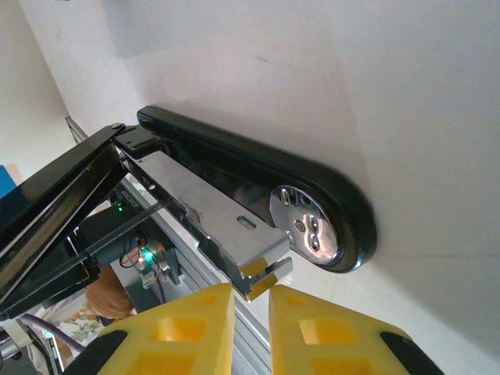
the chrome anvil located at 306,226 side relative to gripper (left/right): Right.
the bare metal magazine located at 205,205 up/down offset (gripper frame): Up by 19 millimetres.
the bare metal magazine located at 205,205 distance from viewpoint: 107 millimetres.
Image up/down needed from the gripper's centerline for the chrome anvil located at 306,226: Up.
